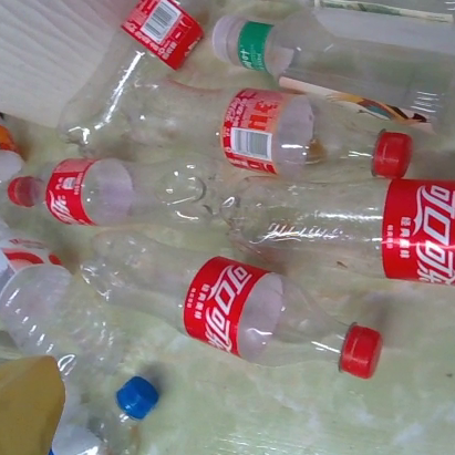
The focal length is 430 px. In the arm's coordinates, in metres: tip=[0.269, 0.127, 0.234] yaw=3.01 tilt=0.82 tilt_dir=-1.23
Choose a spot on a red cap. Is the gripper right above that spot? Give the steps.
Red cap: at (364, 341)
Going straight down, the gripper lands at: (423, 337)
Gap right in the picture ~ -0.027 m
Gap up in the picture ~ -0.001 m
Picture right, in the arm's axes = (cos(yaw), sin(yaw)) = (cos(3.01), sin(3.01)) = (-0.991, 0.131)
Picture up, in the arm's axes = (-sin(yaw), cos(yaw)) = (-0.131, -0.991)
Move = gap right * picture right + gap up * picture up = -0.027 * (-0.991, 0.131) + (-0.001) * (-0.131, -0.991) = (0.027, -0.003) m
Target = tip + move = (0.269, 0.127) + (0.027, -0.003) = (0.296, 0.124) m
Length of the move = sqrt(0.027**2 + (-0.003)**2) = 0.027 m
Lined up (within 0.02 m)? 0.027 >= 0.02, so no
